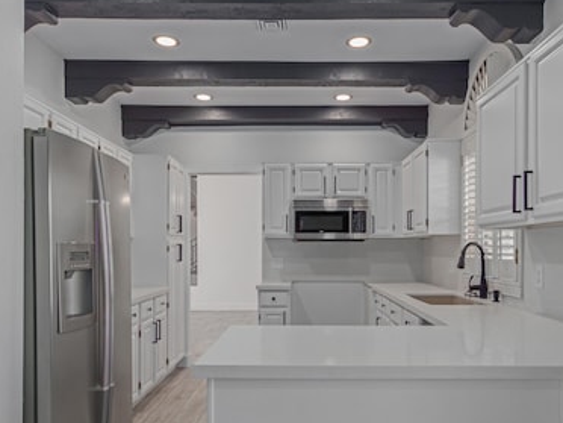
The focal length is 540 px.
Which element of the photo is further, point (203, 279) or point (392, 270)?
point (203, 279)

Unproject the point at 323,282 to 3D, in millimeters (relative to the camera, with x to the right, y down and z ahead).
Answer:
(439, 750, 5620)

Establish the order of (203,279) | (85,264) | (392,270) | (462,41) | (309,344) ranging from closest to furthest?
(309,344)
(85,264)
(462,41)
(392,270)
(203,279)

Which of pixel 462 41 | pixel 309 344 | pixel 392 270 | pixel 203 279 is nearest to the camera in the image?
pixel 309 344

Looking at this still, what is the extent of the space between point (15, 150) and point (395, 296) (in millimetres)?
2602

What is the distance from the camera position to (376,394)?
59.4 inches

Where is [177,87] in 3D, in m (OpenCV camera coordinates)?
(-0.88, -1.05, 4.77)

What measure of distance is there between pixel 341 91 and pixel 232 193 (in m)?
5.37

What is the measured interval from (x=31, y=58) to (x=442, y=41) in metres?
2.75

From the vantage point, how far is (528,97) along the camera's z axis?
7.26 feet

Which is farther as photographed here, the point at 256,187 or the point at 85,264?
the point at 256,187

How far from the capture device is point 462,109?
14.3 ft

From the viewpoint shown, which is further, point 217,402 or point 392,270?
point 392,270

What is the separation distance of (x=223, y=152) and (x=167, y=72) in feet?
5.84

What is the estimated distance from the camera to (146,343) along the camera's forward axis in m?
4.06

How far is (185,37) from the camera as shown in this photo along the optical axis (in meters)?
3.69

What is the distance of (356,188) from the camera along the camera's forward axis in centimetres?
550

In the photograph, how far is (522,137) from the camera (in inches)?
88.7

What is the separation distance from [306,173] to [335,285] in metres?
1.19

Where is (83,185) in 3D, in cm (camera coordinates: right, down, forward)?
(-90, -11, 253)

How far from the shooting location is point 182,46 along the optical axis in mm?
3860

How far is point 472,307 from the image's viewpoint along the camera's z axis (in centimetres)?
306

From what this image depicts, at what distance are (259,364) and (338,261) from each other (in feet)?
14.4
